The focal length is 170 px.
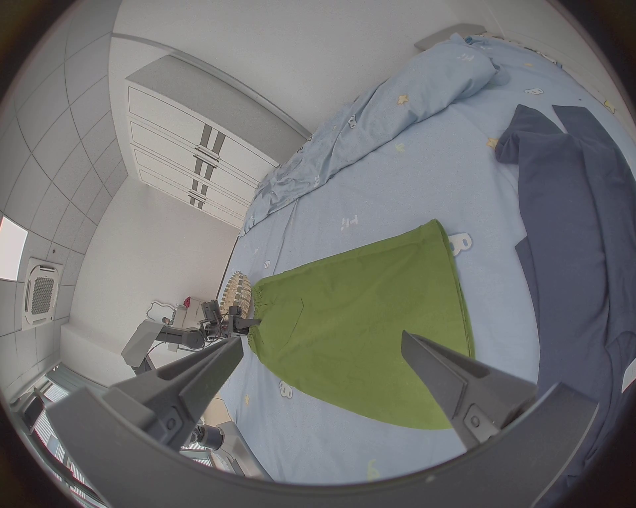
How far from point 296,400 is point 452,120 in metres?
0.684

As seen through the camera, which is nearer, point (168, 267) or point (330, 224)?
point (330, 224)

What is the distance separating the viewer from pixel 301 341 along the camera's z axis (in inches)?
12.32

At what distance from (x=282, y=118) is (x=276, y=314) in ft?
5.383

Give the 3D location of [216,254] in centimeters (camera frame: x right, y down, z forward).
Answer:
(-171.1, -0.8, 267.4)

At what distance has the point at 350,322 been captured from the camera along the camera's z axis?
0.264 metres

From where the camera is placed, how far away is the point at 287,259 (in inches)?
21.68

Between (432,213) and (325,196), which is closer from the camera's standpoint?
(432,213)

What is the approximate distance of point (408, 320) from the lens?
0.205m

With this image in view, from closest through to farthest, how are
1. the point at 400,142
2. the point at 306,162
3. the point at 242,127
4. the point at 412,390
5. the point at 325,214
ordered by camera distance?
the point at 412,390, the point at 400,142, the point at 325,214, the point at 306,162, the point at 242,127

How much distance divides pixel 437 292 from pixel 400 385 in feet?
0.411

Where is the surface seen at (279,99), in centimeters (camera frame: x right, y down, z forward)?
(-32.2, -131.1, 112.0)

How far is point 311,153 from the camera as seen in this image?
64.2 cm

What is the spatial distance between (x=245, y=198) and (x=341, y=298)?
5.888ft

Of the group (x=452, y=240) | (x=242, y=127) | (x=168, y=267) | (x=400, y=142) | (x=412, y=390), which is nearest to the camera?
(x=412, y=390)

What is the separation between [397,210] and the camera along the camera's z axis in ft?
0.978

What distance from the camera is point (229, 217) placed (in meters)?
2.207

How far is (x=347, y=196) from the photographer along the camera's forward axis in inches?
17.07

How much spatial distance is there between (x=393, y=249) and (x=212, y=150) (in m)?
1.574

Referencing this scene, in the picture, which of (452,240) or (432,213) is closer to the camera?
(452,240)

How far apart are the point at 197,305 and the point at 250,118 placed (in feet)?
10.289

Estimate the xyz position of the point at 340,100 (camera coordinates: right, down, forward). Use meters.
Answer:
(0.180, -1.226, 1.066)

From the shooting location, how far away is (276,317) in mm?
411
